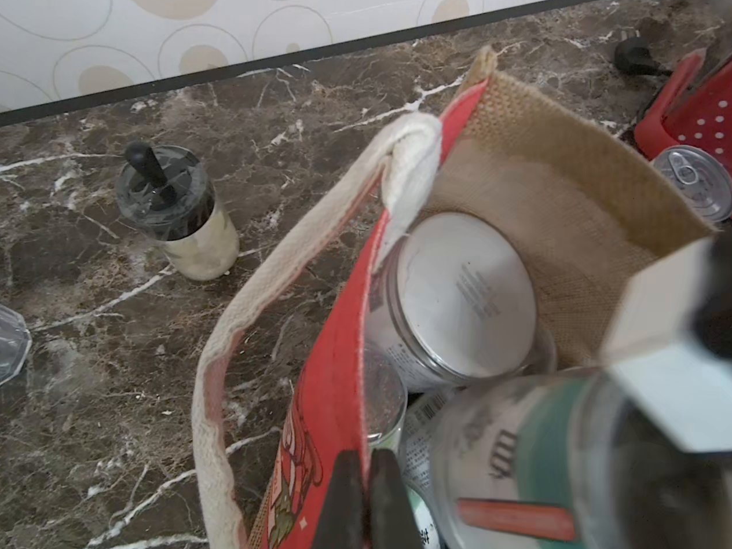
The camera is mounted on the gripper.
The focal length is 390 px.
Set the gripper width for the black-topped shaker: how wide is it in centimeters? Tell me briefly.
It's about 5.8 centimeters across.
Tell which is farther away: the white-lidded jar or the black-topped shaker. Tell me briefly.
The black-topped shaker sits farther back.
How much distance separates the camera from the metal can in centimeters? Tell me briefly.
Approximately 35.4 centimeters.
